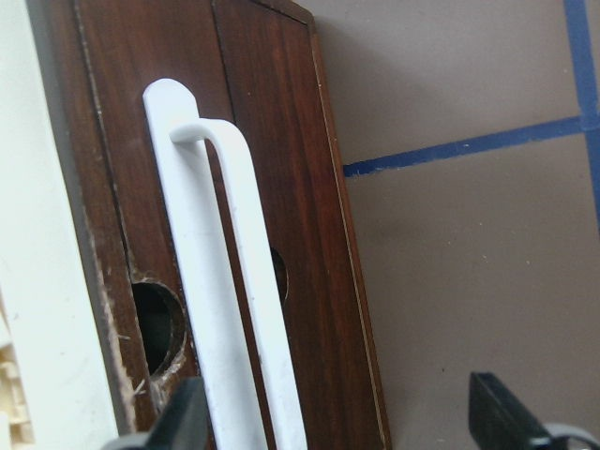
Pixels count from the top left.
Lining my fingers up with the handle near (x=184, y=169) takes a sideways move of 6cm to the left.
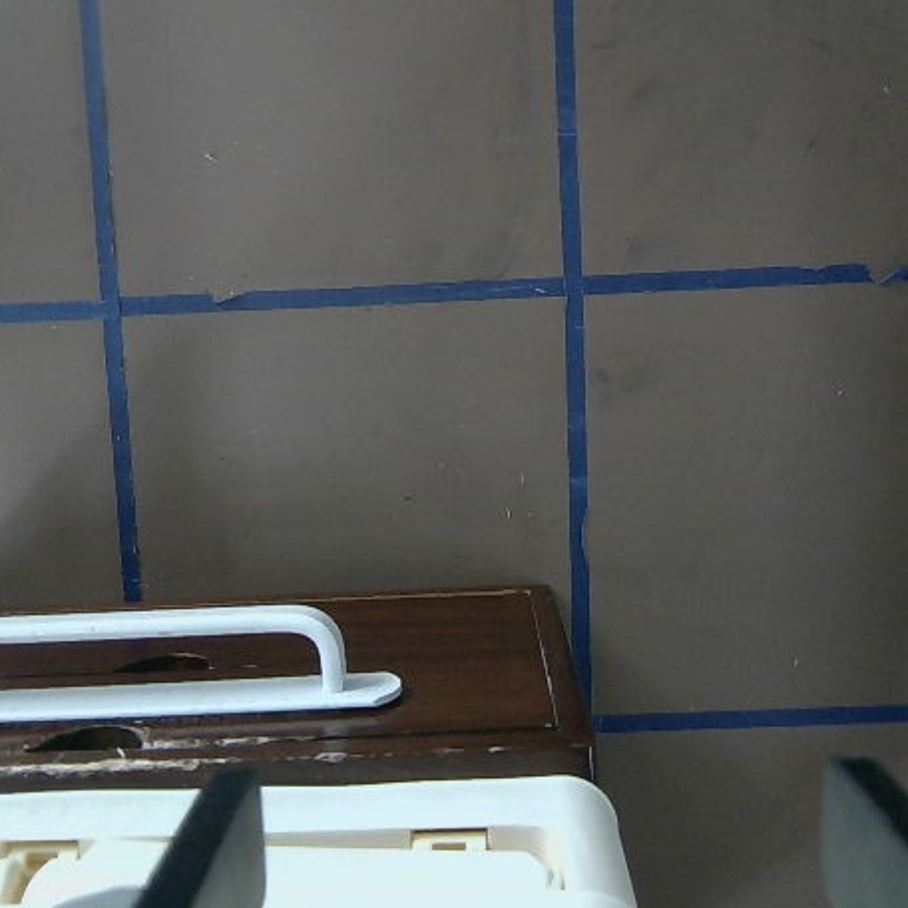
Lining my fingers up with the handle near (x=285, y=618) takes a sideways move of 8cm to the left.
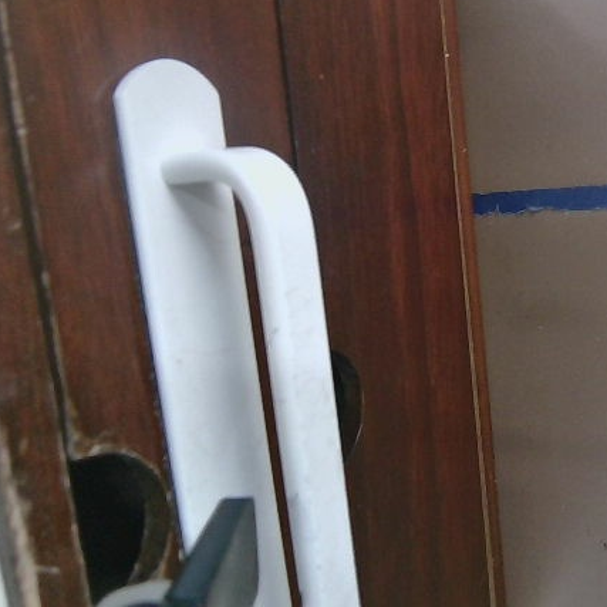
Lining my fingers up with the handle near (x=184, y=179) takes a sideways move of 6cm to the left.
